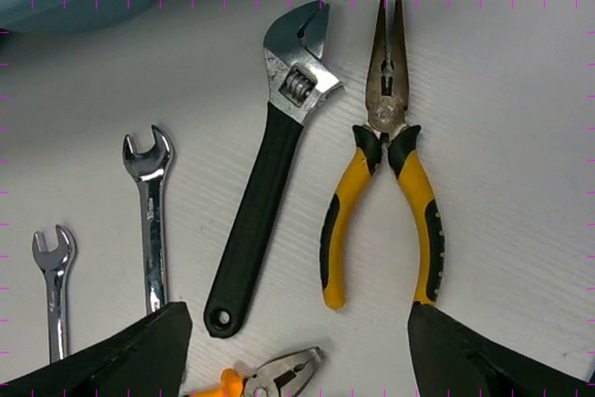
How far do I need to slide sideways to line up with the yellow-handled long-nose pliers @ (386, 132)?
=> Right by 4.4cm
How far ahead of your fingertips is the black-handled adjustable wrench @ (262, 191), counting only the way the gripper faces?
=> 10.8cm
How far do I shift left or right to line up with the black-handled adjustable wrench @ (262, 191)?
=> Left by 1.9cm
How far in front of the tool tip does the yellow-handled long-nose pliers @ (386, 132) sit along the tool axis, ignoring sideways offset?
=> 11.7cm
